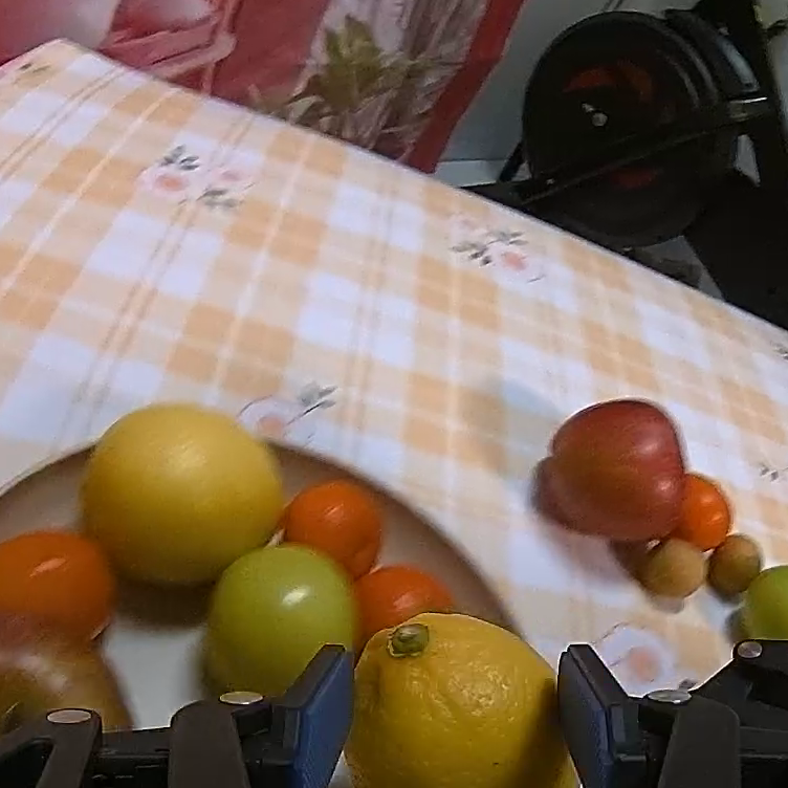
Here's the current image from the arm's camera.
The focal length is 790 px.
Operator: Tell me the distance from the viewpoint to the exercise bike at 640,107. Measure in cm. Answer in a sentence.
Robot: The depth of the exercise bike at 640,107 is 130.7 cm.
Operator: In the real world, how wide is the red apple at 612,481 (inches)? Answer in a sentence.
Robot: To fit around the red apple at 612,481, the fingers should spread 2.4 in.
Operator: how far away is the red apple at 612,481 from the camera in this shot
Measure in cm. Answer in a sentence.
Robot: The red apple at 612,481 lies at roughly 30.8 cm from the camera.
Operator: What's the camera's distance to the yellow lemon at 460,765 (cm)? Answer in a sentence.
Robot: The yellow lemon at 460,765 sits 14.5 cm from the camera.
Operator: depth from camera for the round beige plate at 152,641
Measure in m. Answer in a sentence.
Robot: Seen from the camera, the round beige plate at 152,641 lies at a depth of 0.226 m.
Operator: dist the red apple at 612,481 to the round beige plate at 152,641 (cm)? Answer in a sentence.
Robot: Measured point to point, the red apple at 612,481 and the round beige plate at 152,641 are 18.3 cm apart.
